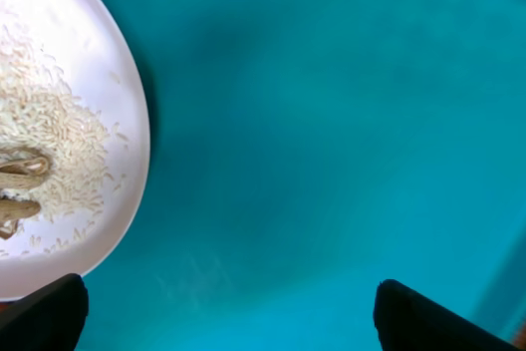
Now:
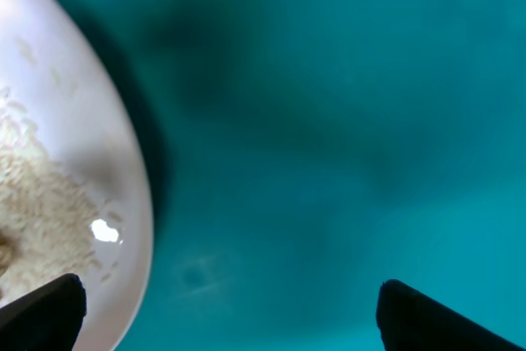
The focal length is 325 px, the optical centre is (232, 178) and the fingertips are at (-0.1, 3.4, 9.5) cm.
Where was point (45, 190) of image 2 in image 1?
[70, 119]
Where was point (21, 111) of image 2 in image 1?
[53, 60]
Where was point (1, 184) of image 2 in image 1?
[39, 114]
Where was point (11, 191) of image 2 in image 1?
[46, 119]
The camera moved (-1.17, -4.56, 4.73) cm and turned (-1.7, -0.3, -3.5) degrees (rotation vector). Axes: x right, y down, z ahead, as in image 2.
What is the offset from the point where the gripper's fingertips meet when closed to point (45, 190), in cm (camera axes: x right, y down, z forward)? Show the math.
In image 1: (70, 119)
Lens distortion: small
Without the rotation = (70, 119) rotated by (1.7, 0.3, 3.5) degrees = (75, 99)
Shift in y = 99 - 190 = -91 px
Pixels from centre = 99 - 178 = -79 px
Depth = (focal length * move down - pixels from centre * move ahead) / shift = (325 * (-4.56) - (-79) * 4.73) / (-91) = (-1482 - (-373.67)) / (-91) = -1108.33 / (-91) = 12.2 cm
Right of the camera = (x - centre x) * depth / focal length = (45 - 232) * 12.2 / 325 = -7.0 cm
Down from the camera = (y - centre y) * depth / focal length = (190 - 178) * 12.2 / 325 = 0.5 cm
From the fingertips = (right, down, depth) - fingertips = (-7.0, 0.5, 12.2) - (-0.1, 3.4, 9.5) = (-6.9, -2.9, 2.7) cm
Is that point where the fingertips would close? no
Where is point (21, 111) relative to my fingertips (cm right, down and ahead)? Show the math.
In image 1: (53, 60)
Lens distortion: small
Without the rotation = (53, 60) rotated by (1.7, 0.3, 3.5) degrees = (61, 39)
Shift in y = 39 - 111 = -72 px
Pixels from centre = 39 - 178 = -139 px
Depth = (focal length * move down - pixels from centre * move ahead) / shift = (325 * (-4.56) - (-139) * 4.73) / (-72) = (-1482 - (-657.47)) / (-72) = -824.53 / (-72) = 11.5 cm
Right of the camera = (x - centre x) * depth / focal length = (21 - 232) * 11.5 / 325 = -7.5 cm
Down from the camera = (y - centre y) * depth / focal length = (111 - 178) * 11.5 / 325 = -2.4 cm
From the fingertips = (right, down, depth) - fingertips = (-7.5, -2.4, 11.5) - (-0.1, 3.4, 9.5) = (-7.4, -5.8, 2.0) cm
Is that point where the fingertips would close? no
